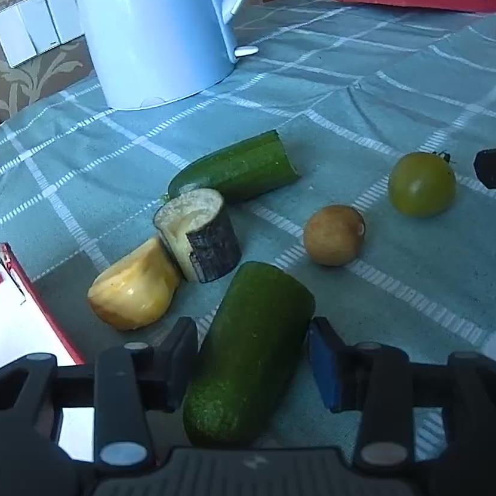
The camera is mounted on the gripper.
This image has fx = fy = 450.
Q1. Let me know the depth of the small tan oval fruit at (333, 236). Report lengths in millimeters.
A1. 195 millimeters.

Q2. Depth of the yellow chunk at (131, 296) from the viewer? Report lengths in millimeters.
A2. 189 millimeters.

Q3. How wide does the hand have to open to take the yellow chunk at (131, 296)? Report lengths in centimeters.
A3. 4.3 centimeters.

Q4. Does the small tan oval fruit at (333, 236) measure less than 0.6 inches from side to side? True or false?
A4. False.

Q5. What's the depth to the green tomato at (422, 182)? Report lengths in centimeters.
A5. 20.5 centimeters.

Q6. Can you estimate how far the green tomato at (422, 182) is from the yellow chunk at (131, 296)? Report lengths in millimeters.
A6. 146 millimeters.

